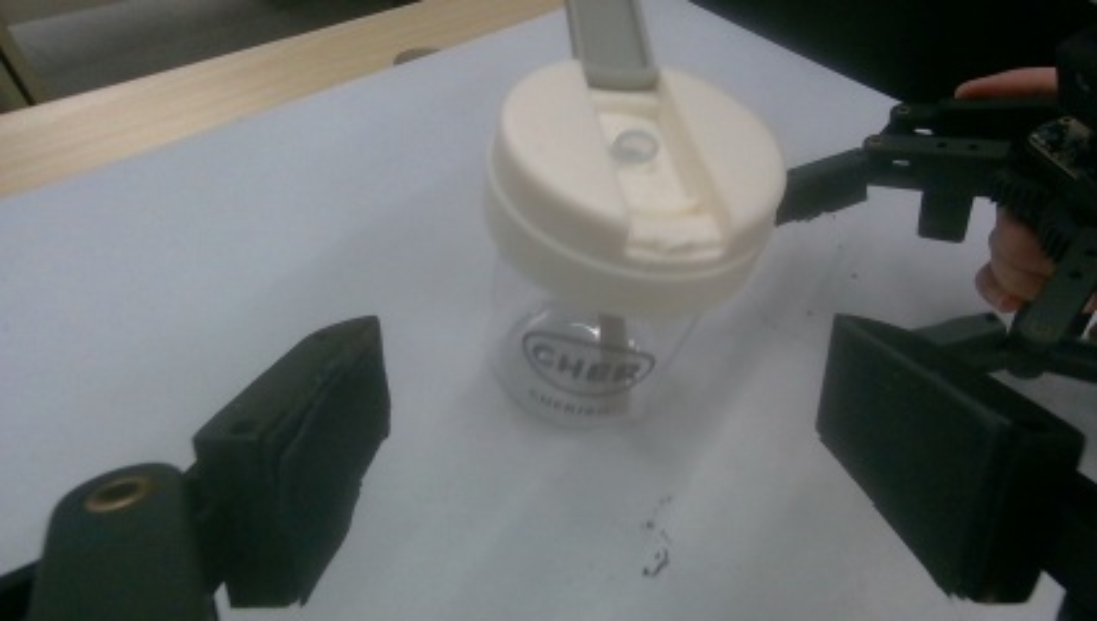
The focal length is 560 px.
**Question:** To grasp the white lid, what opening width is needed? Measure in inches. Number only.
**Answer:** 3

